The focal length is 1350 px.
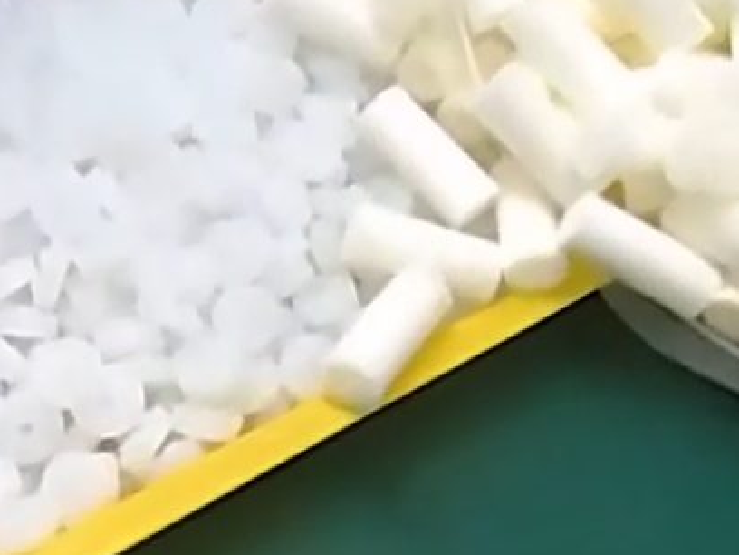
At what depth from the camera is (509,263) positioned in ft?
1.427

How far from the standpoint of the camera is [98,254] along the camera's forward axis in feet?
1.330

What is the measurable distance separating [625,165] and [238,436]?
0.492ft

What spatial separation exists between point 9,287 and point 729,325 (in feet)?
0.732

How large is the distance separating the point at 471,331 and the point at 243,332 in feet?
0.238

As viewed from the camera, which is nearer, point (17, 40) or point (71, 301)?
point (71, 301)

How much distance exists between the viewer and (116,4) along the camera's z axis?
484 millimetres

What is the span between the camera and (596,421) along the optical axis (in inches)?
17.09

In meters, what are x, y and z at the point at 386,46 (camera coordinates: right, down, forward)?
(0.006, -0.082, 0.479)

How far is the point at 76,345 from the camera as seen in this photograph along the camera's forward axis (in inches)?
15.26

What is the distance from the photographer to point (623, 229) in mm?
428

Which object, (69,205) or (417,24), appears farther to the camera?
(417,24)

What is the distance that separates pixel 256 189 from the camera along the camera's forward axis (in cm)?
43.2

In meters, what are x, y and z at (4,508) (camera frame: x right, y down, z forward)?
(-0.102, 0.064, 0.372)

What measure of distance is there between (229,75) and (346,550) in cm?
16.9

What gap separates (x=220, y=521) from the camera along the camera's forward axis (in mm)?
381

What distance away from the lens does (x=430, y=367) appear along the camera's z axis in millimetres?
418

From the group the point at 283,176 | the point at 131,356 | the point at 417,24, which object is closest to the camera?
the point at 131,356

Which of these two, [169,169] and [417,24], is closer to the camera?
[169,169]

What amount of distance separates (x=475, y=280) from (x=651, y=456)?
0.079 meters

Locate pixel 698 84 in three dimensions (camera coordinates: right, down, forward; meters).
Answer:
(0.104, -0.061, 0.434)

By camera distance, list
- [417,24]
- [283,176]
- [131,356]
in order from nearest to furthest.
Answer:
1. [131,356]
2. [283,176]
3. [417,24]

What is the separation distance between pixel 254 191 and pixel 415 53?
0.282ft
